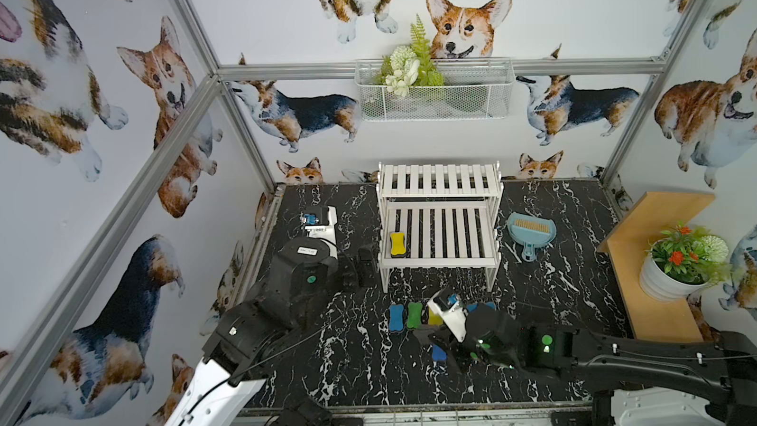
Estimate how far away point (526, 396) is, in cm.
80.7
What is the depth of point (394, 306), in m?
0.95
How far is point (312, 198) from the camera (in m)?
1.21
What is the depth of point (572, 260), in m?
1.04
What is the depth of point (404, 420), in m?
0.78
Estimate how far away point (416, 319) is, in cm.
91.2
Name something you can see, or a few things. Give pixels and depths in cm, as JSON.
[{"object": "white wooden slatted shelf", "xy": [433, 216], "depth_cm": 98.2}, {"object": "white potted red flower plant", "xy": [676, 266], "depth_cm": 77.7}]
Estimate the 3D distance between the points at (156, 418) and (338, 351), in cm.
37.5
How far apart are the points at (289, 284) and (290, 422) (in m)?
0.36
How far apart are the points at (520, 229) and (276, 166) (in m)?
0.84
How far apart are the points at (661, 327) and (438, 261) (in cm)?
54.7
